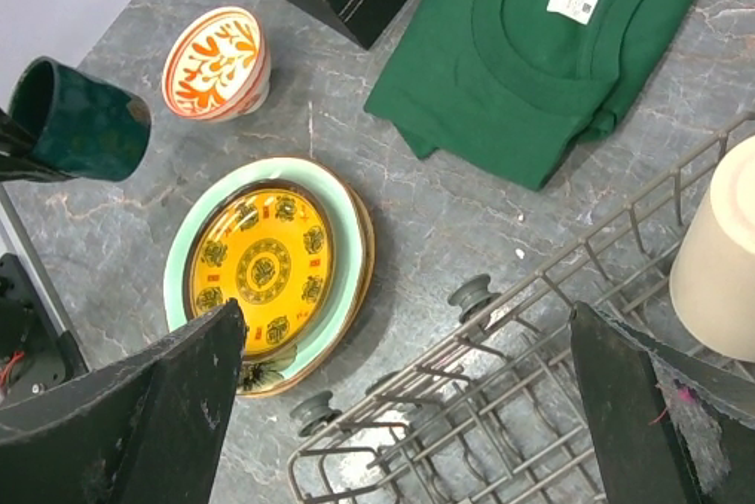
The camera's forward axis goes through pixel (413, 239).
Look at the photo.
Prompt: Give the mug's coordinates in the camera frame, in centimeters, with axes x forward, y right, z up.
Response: (45.6, -26.2, 9.4)

